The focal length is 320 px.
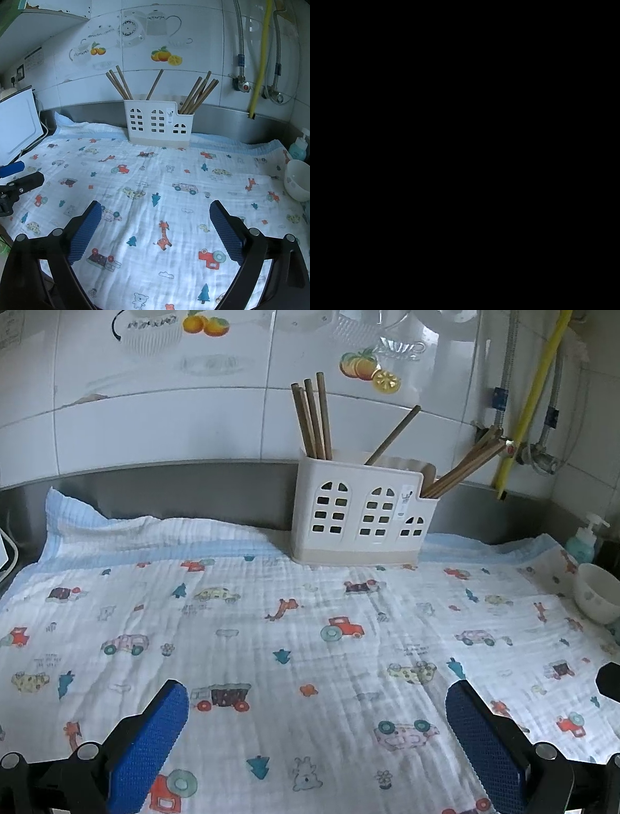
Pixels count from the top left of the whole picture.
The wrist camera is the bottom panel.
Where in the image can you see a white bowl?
(600, 594)

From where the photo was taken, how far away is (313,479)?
1.192ft

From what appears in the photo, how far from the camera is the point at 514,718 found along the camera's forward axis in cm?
22.9

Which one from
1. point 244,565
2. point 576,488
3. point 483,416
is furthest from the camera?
point 576,488

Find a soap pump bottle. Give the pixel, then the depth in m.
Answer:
[583,542], 0.452 m

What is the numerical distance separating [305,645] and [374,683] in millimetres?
75

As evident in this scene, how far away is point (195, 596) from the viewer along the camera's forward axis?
0.339 metres

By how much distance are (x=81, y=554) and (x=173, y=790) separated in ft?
1.227

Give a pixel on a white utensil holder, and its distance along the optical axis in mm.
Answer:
(358,516), 398 mm

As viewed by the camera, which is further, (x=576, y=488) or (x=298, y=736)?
(x=576, y=488)

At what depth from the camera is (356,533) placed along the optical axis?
1.352 ft

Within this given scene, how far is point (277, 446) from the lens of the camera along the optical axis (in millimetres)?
450

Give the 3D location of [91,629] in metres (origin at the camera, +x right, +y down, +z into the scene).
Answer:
(-0.227, 0.064, 0.271)

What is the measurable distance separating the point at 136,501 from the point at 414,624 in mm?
411

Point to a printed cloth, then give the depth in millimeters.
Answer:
[293, 672], 265 millimeters

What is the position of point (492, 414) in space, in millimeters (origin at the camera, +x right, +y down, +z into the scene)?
(328, -278, 475)

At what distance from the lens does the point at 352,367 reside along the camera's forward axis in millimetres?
405

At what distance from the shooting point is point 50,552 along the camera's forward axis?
38.3 centimetres

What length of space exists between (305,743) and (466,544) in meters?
0.485

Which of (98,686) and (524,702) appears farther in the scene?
(524,702)

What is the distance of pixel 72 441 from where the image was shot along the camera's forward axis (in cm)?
36.1
